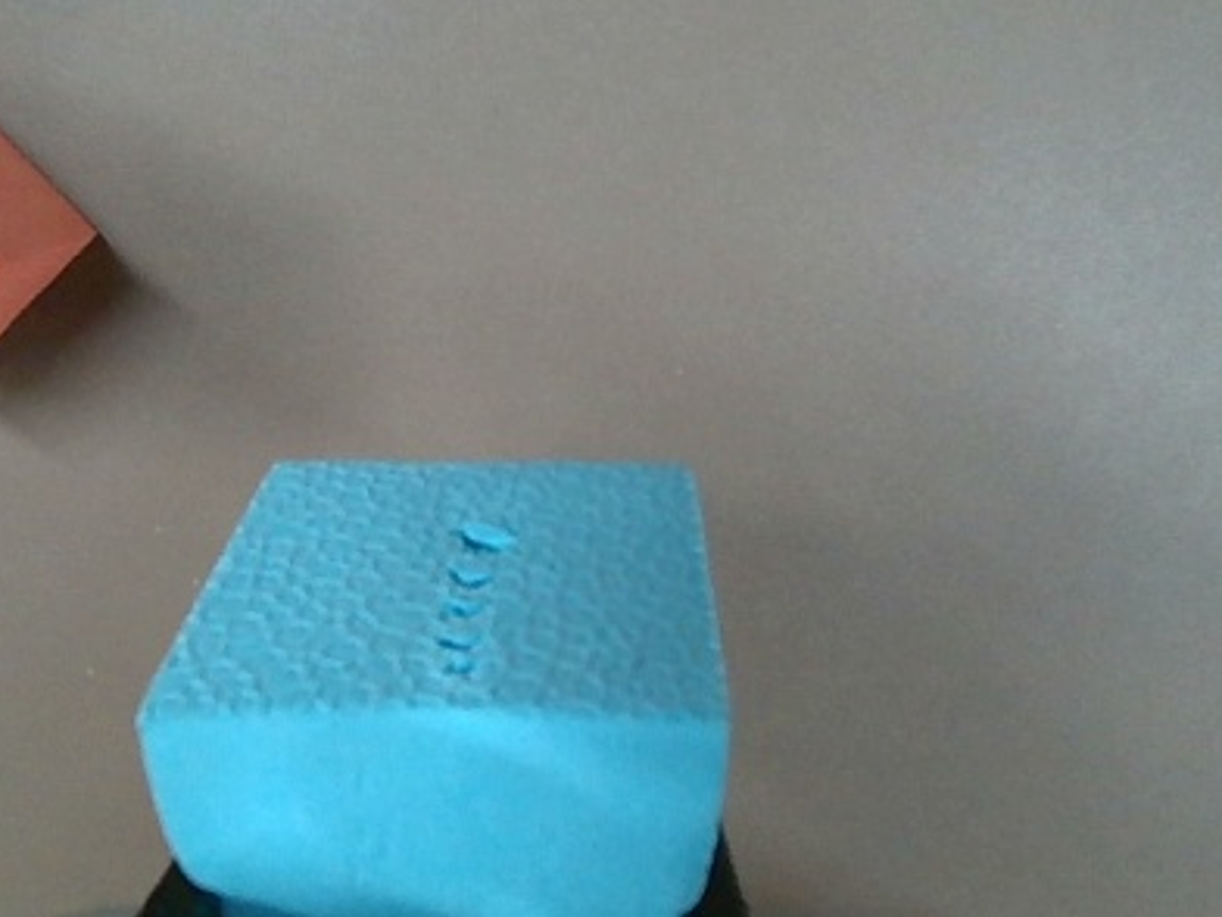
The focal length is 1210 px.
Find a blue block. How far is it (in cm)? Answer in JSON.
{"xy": [437, 722], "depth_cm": 11.5}
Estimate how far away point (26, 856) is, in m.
0.38
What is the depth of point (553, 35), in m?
0.30
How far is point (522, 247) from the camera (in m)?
0.32
